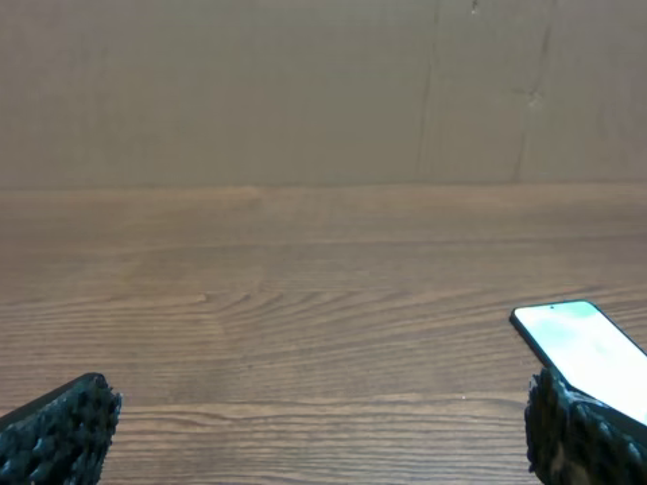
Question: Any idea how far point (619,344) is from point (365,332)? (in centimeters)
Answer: Around 19.4 centimeters.

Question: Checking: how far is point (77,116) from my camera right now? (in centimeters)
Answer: Around 57.0 centimeters.

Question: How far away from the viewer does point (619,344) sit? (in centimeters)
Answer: Around 33.0 centimeters.

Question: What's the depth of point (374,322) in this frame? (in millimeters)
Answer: Around 368 millimeters.

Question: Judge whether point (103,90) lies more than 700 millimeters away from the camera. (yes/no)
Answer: No.

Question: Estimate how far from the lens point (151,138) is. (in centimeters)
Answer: Around 58.6 centimeters.

